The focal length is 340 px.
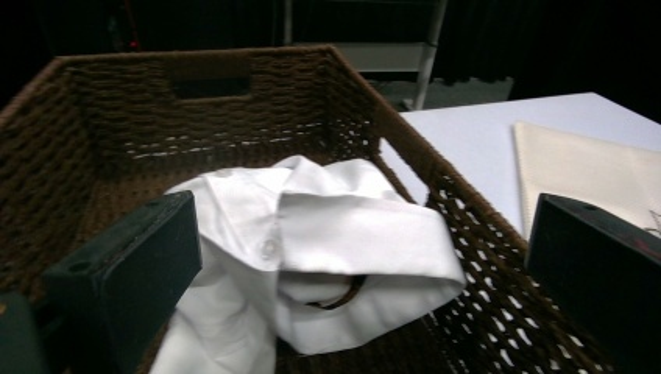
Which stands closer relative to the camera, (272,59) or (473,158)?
(272,59)

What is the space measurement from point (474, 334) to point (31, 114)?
0.34 m

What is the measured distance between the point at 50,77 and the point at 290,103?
0.22 metres

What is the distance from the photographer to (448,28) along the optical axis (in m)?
2.13

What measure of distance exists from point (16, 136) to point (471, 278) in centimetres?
31.4

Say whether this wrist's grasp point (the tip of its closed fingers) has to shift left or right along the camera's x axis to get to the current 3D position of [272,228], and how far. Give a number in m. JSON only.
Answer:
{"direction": "left", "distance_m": 0.041}

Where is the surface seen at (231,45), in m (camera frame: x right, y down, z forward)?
(-0.439, -0.626, 1.492)

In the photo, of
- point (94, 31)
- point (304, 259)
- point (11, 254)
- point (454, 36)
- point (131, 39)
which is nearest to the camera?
point (304, 259)

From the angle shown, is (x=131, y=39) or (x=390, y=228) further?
(x=131, y=39)

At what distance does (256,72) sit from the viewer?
1.184 ft

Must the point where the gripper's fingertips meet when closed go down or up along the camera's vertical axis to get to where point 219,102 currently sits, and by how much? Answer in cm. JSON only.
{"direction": "up", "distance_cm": 10.0}

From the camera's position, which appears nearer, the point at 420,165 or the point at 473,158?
the point at 420,165

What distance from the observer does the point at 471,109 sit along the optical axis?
0.54 m

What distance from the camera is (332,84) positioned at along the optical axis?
0.37m

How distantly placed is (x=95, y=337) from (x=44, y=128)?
11.21 inches

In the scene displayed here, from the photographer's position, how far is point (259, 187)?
19.9 centimetres

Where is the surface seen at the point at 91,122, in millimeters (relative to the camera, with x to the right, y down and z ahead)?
(-237, -64, 332)

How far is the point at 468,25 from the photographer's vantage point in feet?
7.01

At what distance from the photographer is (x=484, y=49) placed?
2270mm

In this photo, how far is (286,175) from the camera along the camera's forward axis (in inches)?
9.41

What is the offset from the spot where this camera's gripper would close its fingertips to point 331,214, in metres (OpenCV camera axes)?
(-0.009, 0.007, 0.068)

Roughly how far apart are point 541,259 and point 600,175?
438mm

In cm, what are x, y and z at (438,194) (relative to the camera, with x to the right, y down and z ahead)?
(6.9, 0.4, 21.6)

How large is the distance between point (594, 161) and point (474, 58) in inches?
84.01

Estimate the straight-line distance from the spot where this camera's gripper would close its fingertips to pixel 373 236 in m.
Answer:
0.07

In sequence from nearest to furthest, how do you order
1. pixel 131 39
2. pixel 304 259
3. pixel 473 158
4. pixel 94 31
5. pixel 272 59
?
pixel 304 259, pixel 272 59, pixel 473 158, pixel 94 31, pixel 131 39

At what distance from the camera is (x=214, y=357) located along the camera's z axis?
18.5 centimetres
